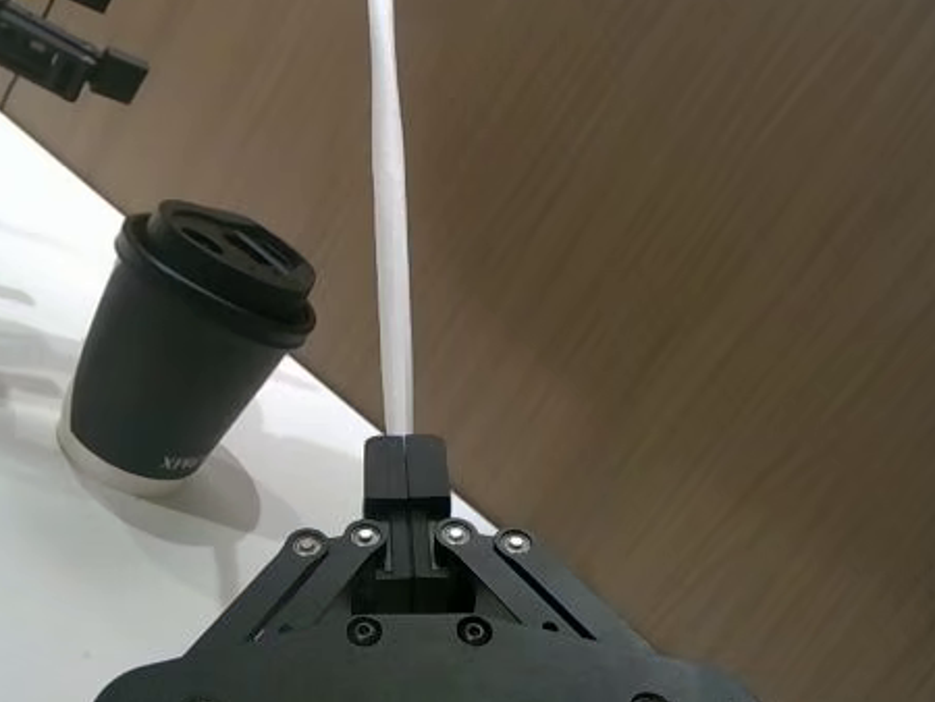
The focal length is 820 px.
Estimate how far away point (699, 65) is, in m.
0.455
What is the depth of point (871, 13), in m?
0.418
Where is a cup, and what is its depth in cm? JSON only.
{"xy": [181, 358], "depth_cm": 30.5}
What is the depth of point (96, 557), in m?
0.292
